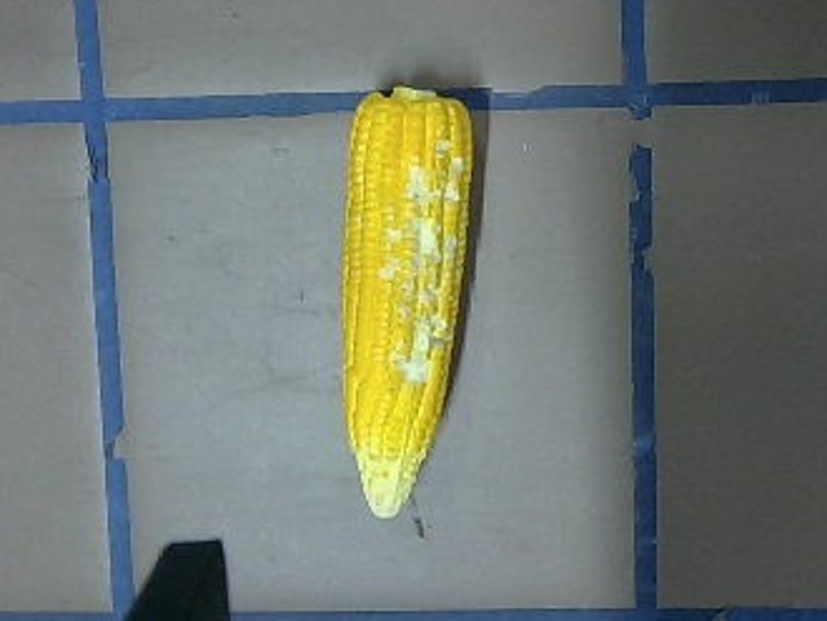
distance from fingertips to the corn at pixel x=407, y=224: 30.5cm
